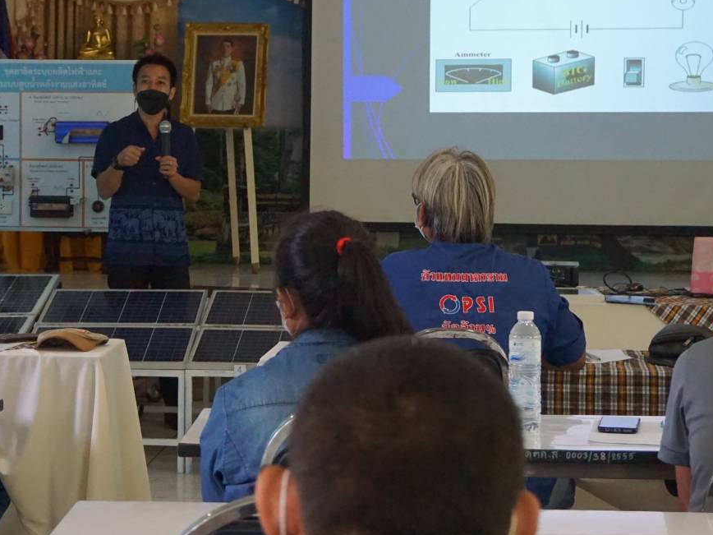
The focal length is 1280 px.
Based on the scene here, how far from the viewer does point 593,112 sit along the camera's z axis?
30.0ft

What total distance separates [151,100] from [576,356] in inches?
114

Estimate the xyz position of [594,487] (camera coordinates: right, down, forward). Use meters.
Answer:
(0.62, 0.58, 3.42)

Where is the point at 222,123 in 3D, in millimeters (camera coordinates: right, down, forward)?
(-914, -979, 8640)

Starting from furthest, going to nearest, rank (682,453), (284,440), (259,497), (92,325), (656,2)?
(656,2) > (92,325) > (682,453) > (284,440) > (259,497)

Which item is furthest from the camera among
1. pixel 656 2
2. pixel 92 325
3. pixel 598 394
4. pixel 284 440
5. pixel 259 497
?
pixel 656 2

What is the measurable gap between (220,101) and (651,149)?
308cm

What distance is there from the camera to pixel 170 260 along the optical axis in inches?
219

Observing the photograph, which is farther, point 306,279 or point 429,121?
point 429,121

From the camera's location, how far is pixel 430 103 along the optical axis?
9.20 metres

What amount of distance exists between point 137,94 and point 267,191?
459 cm

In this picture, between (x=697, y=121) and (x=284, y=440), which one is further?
(x=697, y=121)

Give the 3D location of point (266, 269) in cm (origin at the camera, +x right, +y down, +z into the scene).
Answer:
(-70, 2, 988)

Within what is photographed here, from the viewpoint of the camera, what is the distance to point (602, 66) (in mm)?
9086

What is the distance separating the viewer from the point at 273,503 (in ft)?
2.94

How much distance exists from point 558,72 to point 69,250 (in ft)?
12.7

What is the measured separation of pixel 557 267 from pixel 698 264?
1.95ft

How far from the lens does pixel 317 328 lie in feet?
6.92

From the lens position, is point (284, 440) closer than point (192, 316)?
Yes

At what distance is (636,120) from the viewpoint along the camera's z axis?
916 cm

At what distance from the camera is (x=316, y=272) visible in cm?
209

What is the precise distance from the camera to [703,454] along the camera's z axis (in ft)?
7.27

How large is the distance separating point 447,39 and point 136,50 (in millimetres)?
2483
